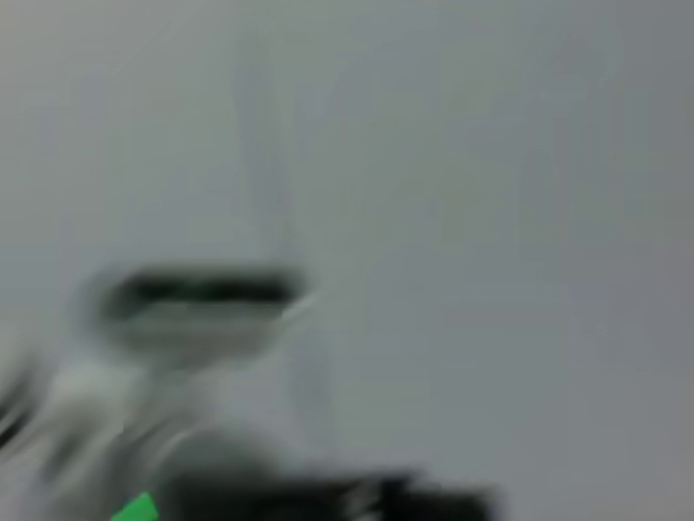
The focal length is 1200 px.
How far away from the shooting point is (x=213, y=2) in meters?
0.895

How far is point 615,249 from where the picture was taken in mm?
945

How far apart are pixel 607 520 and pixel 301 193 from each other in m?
0.347

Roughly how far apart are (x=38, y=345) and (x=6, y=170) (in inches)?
5.08

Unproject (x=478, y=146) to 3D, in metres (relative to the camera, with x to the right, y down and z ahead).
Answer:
(0.101, -0.088, 0.928)

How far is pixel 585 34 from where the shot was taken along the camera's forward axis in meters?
0.942

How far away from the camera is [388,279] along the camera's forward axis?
917 millimetres

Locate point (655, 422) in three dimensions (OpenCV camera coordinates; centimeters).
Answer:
(24.0, 12.6, 95.2)

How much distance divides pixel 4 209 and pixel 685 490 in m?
0.562

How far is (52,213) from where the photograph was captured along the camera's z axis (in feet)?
2.869

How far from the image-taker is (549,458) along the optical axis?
939mm

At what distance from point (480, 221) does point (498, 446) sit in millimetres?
173

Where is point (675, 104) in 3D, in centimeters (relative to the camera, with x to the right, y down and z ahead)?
(25.8, -12.3, 95.3)

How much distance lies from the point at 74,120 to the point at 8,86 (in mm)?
52

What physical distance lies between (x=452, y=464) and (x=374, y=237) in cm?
18.3

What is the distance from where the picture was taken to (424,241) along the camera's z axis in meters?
0.921

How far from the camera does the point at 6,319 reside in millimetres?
871

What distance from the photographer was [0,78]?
0.869 metres
